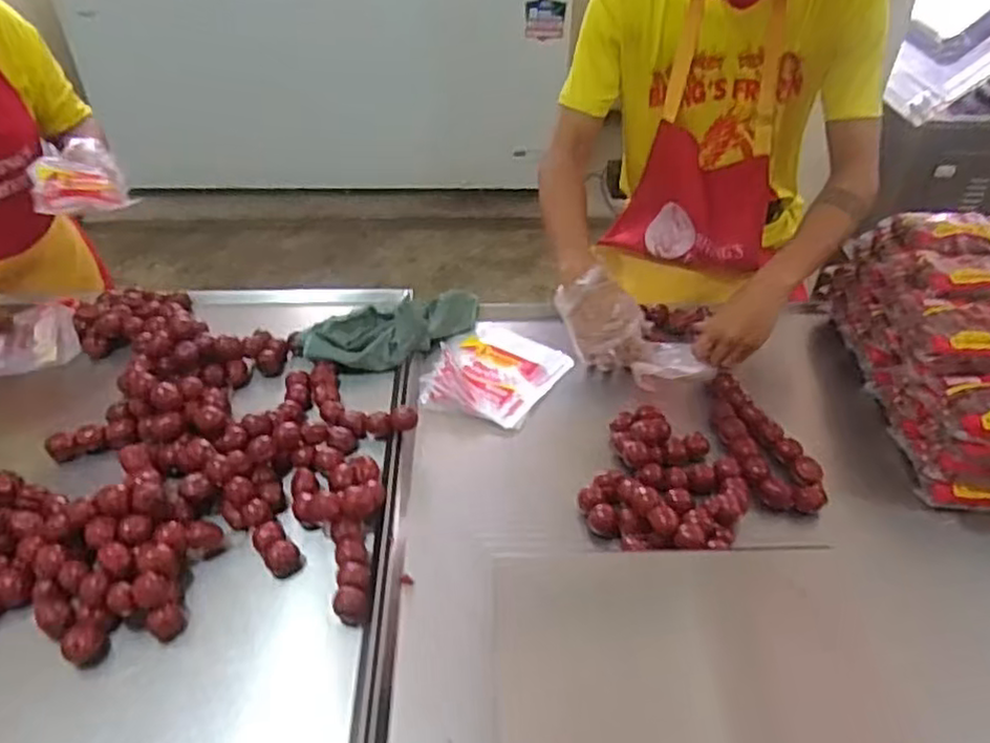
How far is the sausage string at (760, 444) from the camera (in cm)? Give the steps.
Edges: (708, 386), (825, 504)
True size ≈ 22.0 cm
Apparent size = √((825 - 708)² + (504 - 386)²) = 166 px
Focal length ≈ 720 px
Depth = focal length · true size / apparent size = 720 · 22.0 / 166 = 95.4 cm
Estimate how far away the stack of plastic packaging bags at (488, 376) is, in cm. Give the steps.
Edges: (439, 348), (546, 395)
True size ≈ 17.4 cm
Apparent size = √((546 - 439)² + (395 - 348)²) = 117 px
Depth = focal length · true size / apparent size = 720 · 17.4 / 117 = 107.1 cm
